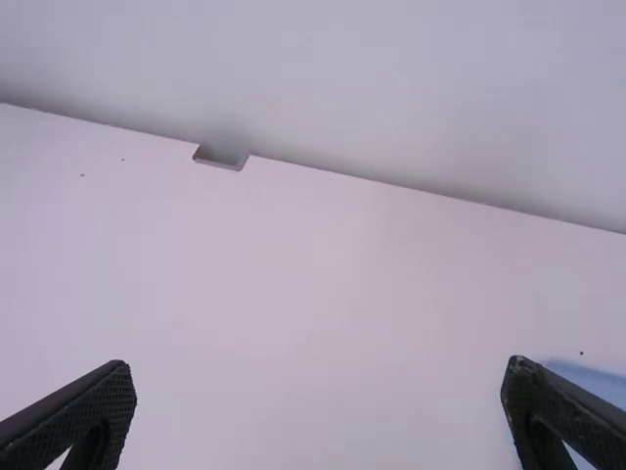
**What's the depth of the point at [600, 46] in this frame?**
314 mm

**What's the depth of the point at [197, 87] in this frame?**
449 mm

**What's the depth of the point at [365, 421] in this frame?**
306 mm

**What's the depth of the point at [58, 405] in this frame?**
70 mm

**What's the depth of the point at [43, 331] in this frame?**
335 mm

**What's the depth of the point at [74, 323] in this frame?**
341 mm

